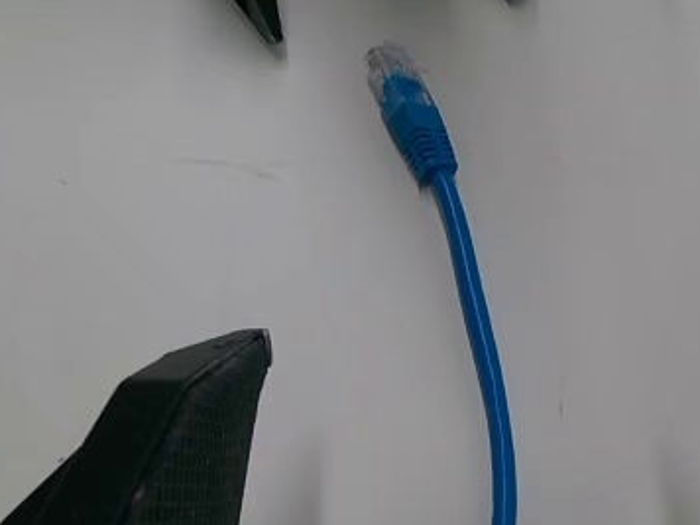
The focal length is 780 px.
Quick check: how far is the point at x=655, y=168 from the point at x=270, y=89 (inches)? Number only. 4.1
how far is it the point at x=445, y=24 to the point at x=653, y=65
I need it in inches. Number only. 2.5
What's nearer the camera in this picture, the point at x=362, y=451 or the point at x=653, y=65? point at x=362, y=451
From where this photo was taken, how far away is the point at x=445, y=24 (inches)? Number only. 8.8
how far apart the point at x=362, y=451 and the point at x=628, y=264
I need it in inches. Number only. 3.1
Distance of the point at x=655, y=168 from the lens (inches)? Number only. 7.8
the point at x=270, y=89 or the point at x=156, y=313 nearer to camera point at x=156, y=313
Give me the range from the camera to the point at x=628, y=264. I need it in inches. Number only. 7.1
